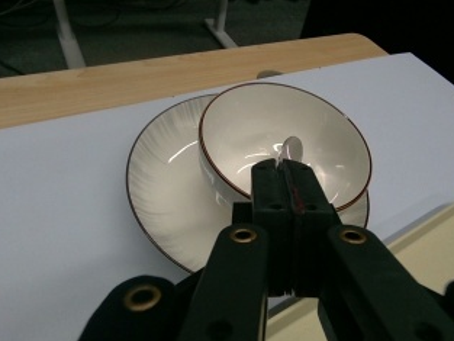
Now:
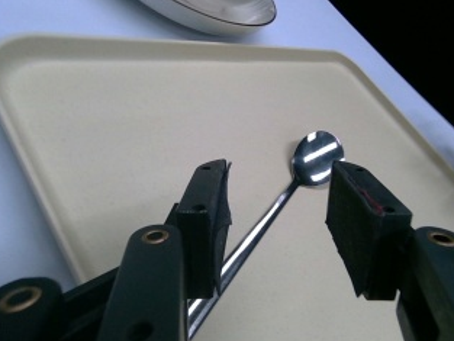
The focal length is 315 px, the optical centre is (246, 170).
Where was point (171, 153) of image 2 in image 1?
out of view
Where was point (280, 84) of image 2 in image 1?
hidden
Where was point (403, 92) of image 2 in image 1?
out of view
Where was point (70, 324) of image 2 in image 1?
on the gripper
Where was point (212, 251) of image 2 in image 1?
on the gripper
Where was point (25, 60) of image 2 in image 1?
out of view
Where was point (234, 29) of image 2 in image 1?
hidden
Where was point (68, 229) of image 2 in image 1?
out of view
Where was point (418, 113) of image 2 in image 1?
out of view
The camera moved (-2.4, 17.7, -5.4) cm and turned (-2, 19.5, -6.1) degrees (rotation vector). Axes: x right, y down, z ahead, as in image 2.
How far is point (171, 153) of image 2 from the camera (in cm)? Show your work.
Same point in image 1: out of view, so can't triangulate
Depth by eye ≈ 17.7 cm
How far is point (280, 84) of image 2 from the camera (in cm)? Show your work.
Same point in image 1: hidden, so can't triangulate
Depth by eye ≈ 28.7 cm
